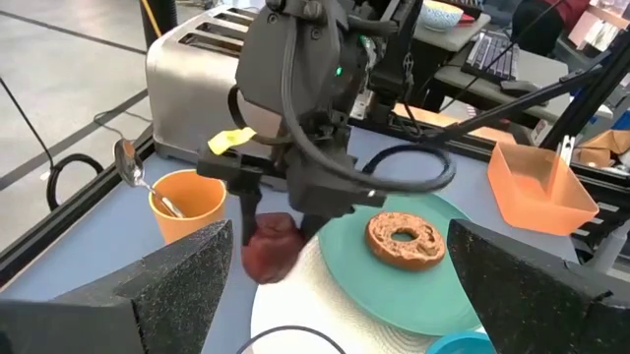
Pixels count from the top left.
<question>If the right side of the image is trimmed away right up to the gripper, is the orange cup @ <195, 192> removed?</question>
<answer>no</answer>
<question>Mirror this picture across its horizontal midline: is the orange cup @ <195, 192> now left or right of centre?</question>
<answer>left</answer>
